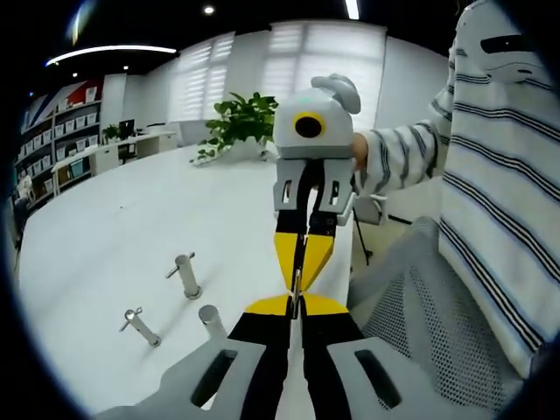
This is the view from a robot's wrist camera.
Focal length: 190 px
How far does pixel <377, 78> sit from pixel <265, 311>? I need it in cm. 266.7
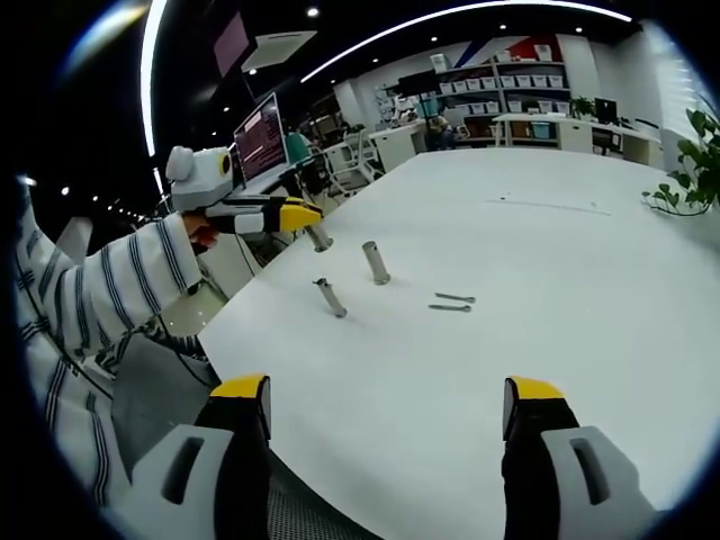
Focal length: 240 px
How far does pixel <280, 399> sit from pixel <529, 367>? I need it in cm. 27.7
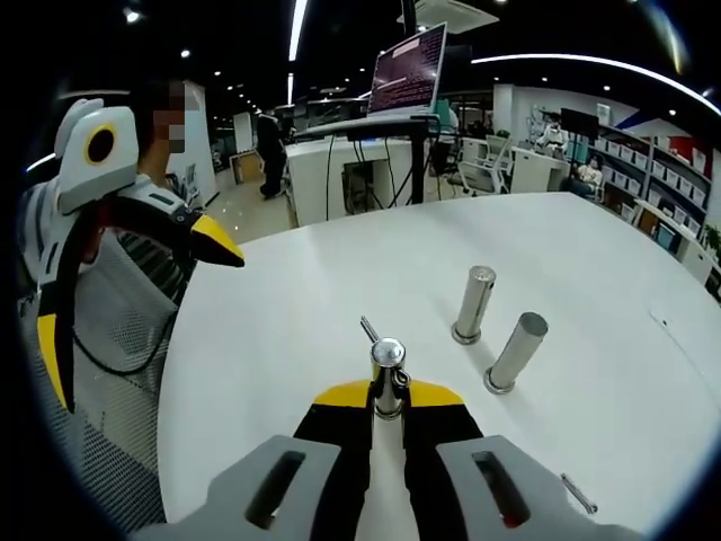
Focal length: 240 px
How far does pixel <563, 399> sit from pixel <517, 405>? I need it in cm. 4.5
